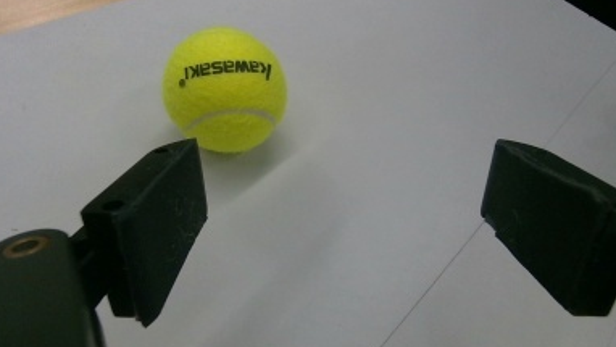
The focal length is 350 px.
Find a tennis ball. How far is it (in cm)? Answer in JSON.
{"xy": [224, 87], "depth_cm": 16.5}
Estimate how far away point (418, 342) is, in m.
0.18
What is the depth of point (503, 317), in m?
0.19
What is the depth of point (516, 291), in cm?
20.4
